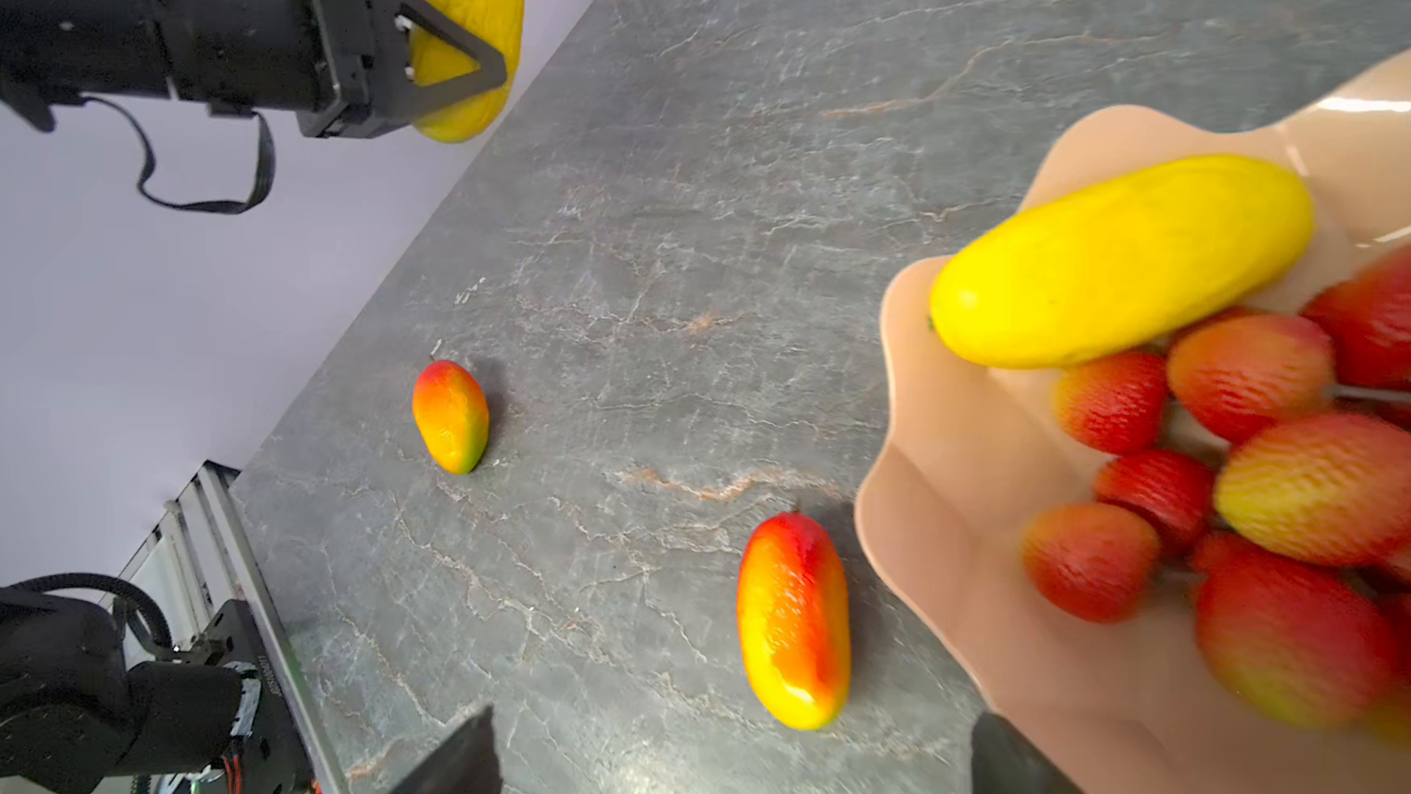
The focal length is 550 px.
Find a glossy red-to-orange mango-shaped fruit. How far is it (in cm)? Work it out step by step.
Pixel: (792, 590)
Edges: (738, 623), (847, 618)
Span in the image = sqrt((847 - 738)^2 + (623 - 618)^2) = 109 px
Real span: about 4.4 cm
Distance = focal length * real span / span in the image = 550 * 4.4 / 109 = 22.2 cm
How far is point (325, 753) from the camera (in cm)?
35.1
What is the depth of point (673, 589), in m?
0.288
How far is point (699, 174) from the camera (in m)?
0.420
